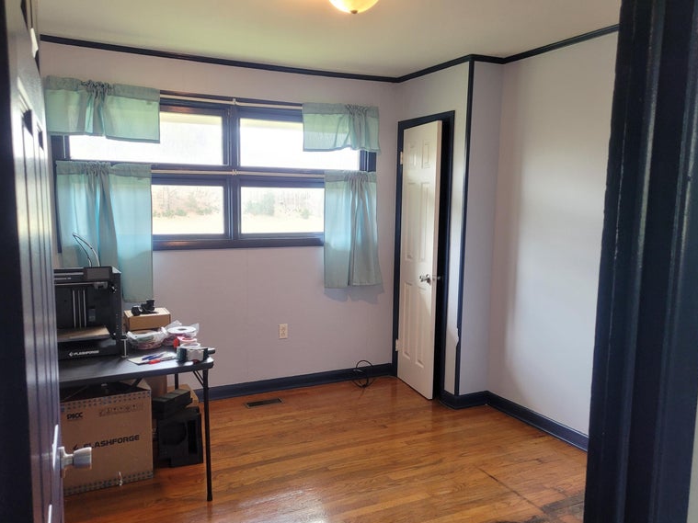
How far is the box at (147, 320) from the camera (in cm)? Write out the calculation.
Opposite edges: (124, 321), (171, 317)
Actual span ~ 27.6 cm
Apparent span = sqrt((171 - 124)**2 + (321 - 317)**2) = 47 px
Focal length ~ 590 px
Distance from the camera = focal length * actual span / apparent span = 590 * 27.6 / 47 = 346.5 cm
